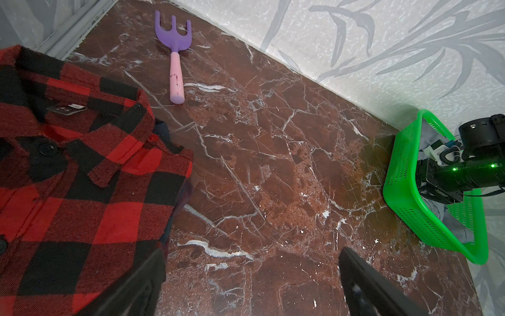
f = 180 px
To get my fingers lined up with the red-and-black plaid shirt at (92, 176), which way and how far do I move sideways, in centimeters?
left: 16.9cm

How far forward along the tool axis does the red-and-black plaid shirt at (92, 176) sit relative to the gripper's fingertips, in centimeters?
10.2cm

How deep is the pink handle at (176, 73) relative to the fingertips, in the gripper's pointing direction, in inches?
12.2in

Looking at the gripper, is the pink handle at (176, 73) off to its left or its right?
left

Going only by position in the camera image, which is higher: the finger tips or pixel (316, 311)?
the finger tips

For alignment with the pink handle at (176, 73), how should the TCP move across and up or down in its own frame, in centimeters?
left: 13.9cm, up: 7.1cm

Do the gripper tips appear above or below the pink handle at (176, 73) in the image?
below

